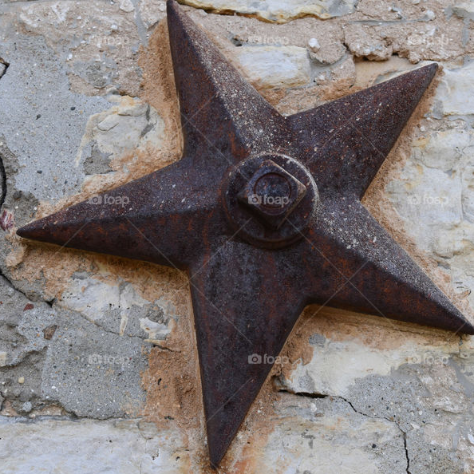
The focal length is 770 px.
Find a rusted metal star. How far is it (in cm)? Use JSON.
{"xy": [263, 221], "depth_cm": 44.4}
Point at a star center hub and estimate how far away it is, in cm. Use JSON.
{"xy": [270, 199], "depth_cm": 43.0}
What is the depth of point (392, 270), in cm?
45.6
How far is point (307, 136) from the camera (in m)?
0.47
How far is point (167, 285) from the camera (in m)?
0.47
